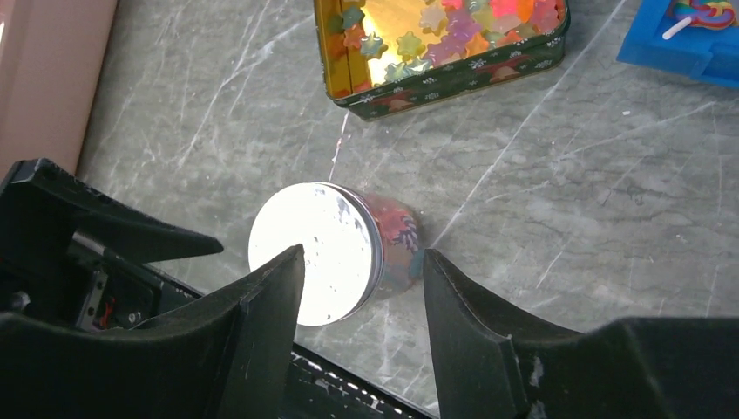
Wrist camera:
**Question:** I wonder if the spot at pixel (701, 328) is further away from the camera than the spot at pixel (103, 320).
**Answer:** no

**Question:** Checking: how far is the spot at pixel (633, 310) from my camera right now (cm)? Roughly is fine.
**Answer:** 24

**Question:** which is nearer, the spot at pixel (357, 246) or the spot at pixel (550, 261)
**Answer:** spot at pixel (357, 246)

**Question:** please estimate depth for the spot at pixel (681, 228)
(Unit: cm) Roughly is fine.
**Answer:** 24

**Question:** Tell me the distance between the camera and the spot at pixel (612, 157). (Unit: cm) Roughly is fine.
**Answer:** 25

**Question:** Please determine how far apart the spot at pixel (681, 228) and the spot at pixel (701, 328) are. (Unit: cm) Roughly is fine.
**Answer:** 26

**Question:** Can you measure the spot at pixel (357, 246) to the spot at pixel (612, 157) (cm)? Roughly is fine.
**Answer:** 18

